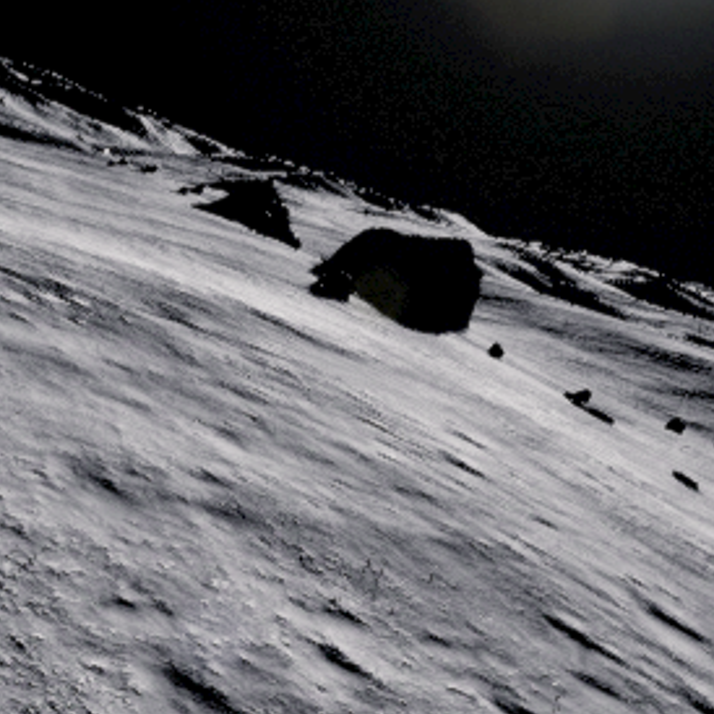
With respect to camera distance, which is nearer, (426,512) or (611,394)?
(426,512)

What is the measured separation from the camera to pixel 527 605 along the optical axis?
12.2 metres

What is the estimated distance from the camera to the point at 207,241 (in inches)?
2209

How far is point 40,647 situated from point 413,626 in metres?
4.91

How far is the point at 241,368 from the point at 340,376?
4057mm

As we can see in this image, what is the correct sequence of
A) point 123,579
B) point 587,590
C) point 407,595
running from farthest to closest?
point 587,590
point 407,595
point 123,579

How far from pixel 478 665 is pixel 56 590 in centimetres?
515

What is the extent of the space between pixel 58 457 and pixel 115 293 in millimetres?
13233

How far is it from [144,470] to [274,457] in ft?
10.9

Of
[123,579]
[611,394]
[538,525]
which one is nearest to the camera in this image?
[123,579]

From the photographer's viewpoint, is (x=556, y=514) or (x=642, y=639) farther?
(x=556, y=514)

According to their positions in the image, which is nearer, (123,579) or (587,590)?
(123,579)

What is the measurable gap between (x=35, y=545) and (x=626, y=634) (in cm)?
924

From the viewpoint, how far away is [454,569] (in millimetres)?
12320

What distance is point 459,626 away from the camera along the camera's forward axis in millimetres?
10678

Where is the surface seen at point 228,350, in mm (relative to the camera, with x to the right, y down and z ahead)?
(-3255, -68, 20796)

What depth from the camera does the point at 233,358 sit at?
20207 mm

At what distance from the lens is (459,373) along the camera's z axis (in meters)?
36.6

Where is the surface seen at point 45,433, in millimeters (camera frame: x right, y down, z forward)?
(-4322, 1102, 11252)

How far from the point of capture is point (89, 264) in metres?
27.0

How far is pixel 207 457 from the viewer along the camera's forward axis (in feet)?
41.9

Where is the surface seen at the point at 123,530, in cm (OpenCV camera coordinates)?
(-268, 202, 926)

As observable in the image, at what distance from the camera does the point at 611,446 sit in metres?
37.4
